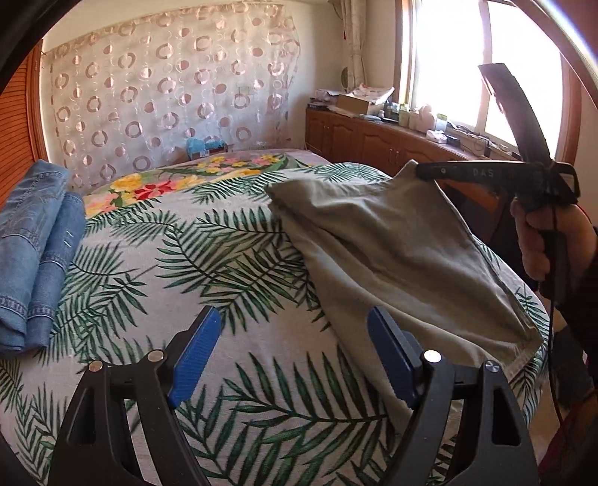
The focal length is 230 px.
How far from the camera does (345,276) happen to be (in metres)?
0.179

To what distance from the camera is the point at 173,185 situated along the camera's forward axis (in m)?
0.893

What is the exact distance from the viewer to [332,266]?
18.7 centimetres

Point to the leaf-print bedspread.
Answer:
[225,262]

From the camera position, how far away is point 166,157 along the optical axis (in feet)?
5.161

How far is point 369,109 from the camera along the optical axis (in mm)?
1370

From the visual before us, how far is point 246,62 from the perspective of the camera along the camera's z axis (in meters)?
1.362

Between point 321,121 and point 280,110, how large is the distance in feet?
1.234

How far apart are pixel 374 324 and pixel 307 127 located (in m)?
2.204

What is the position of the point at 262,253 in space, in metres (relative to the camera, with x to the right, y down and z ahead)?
(-0.029, 0.002, 0.219)

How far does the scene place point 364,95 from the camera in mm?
1443

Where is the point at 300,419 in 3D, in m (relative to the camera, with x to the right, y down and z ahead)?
(0.004, 0.097, 0.109)

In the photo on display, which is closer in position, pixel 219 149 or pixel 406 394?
pixel 406 394

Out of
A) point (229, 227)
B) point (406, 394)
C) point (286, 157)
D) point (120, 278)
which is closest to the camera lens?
point (406, 394)

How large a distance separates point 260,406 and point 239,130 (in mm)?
1999

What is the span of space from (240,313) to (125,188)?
1.092m

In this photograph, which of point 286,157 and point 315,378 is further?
point 286,157

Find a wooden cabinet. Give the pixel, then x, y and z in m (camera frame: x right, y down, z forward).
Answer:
(374,138), at (0.537, -0.752, 1.339)

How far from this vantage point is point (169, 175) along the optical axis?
98.9 cm
